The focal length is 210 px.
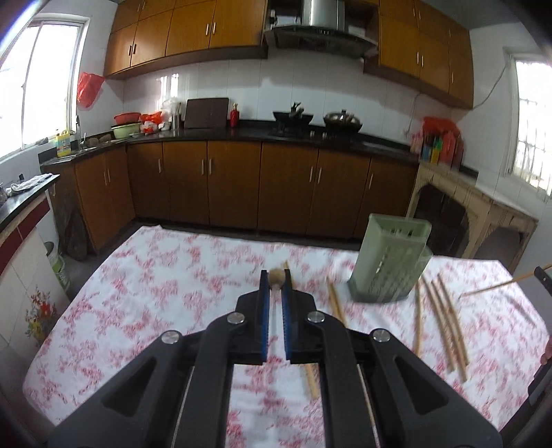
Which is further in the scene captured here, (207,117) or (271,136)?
(207,117)

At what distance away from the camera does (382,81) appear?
146.1cm

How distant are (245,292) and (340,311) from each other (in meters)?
0.162

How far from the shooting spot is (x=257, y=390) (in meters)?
0.194

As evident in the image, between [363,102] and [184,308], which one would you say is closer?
[184,308]

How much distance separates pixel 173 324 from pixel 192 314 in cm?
3.5

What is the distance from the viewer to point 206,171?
1417 mm

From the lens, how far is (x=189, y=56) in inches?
49.33

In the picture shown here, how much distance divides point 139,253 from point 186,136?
3.947 feet

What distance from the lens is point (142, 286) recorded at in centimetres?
31.1

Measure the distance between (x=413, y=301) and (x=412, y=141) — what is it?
1.981 meters

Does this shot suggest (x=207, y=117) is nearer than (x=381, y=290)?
No

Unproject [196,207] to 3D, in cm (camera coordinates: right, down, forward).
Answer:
(-60.9, -13.6, 156.7)

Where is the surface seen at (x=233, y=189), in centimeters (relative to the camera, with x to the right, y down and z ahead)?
(-29.9, -25.6, 147.9)

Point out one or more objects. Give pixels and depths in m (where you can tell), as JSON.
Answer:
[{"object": "pale green perforated utensil holder", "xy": [390, 262], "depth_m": 0.286}, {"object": "chopstick", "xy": [277, 276]}, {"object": "floral tablecloth", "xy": [155, 300], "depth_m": 0.292}]

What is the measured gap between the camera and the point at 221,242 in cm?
45.6

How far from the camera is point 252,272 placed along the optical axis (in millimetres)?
384

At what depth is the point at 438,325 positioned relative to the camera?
10.65 inches
